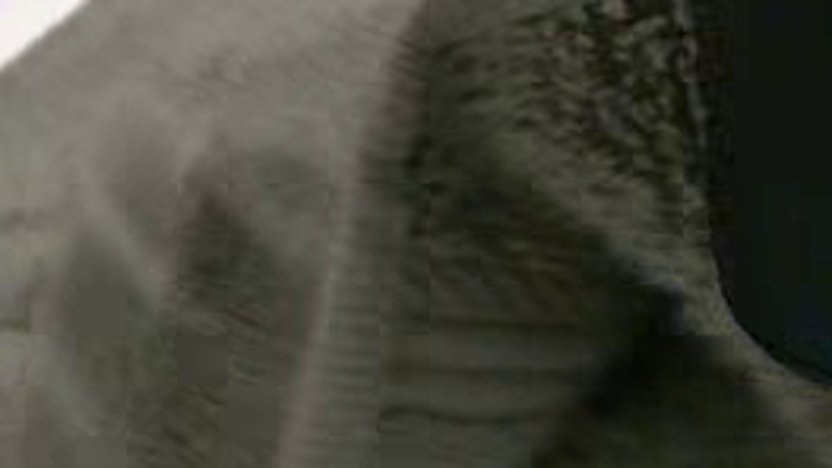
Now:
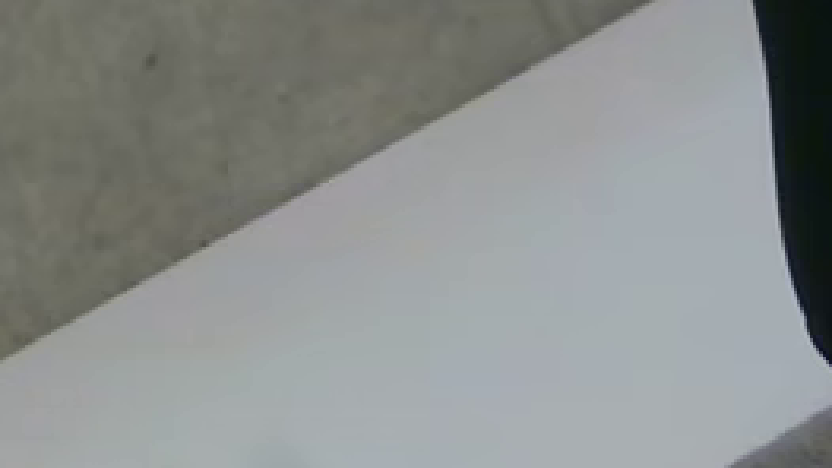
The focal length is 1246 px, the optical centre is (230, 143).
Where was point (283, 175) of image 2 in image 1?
out of view
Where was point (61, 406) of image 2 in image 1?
out of view
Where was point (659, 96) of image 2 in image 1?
out of view
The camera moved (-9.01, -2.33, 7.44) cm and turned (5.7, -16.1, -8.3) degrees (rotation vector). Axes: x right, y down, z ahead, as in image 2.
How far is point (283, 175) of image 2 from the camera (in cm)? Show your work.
Same point in image 1: out of view, so can't triangulate
Depth by eye ≈ 65.7 cm
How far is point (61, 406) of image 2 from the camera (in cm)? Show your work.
Same point in image 1: out of view, so can't triangulate
Depth by eye ≈ 54.4 cm
